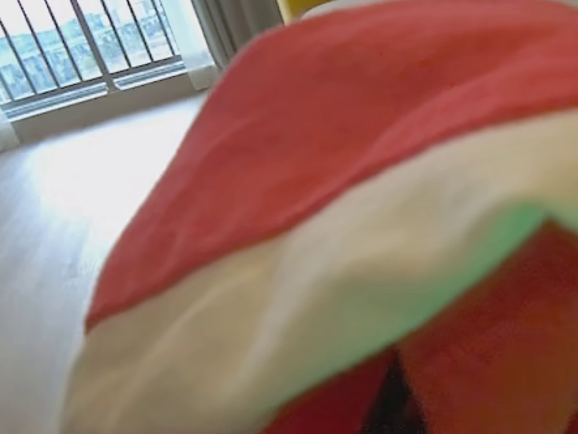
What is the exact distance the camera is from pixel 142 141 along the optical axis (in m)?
2.865

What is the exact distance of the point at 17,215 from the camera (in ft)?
7.881

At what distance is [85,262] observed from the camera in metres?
1.769

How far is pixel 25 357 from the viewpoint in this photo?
4.566 feet
